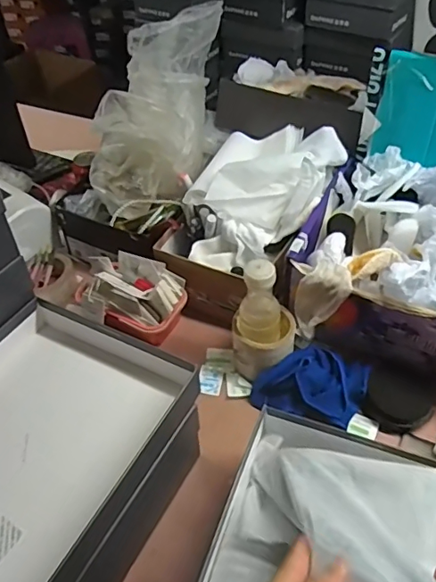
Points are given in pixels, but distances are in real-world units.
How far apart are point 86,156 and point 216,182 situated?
0.37 meters

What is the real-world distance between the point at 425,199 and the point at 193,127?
0.40 meters

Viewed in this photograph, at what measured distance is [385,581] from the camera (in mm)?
403

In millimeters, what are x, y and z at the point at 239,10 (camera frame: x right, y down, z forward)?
(45, -585, 1018)

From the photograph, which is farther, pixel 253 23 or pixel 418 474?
pixel 253 23

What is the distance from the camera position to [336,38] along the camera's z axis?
39.42 inches

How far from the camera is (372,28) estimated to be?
93.5 centimetres

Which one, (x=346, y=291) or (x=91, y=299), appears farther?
(x=91, y=299)

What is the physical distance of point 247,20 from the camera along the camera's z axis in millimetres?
1027

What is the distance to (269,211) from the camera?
2.563ft

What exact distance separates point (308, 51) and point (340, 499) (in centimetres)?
89.4

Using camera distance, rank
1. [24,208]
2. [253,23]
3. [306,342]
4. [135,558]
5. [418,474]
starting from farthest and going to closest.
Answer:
[253,23] → [24,208] → [306,342] → [135,558] → [418,474]

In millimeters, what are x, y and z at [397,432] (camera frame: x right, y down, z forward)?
(235, 184, 674)

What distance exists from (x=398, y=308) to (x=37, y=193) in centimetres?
76.2

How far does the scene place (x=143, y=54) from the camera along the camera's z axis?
2.868 ft

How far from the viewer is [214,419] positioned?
0.69 m

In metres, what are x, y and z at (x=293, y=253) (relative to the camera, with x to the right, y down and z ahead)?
(0.107, -0.053, 0.712)

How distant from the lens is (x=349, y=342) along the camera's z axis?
74.2 cm

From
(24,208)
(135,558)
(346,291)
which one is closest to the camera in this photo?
(135,558)

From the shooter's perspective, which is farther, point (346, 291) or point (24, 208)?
point (24, 208)

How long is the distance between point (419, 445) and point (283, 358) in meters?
0.20

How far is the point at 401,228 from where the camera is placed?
720mm

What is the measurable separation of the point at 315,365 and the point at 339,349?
0.07m
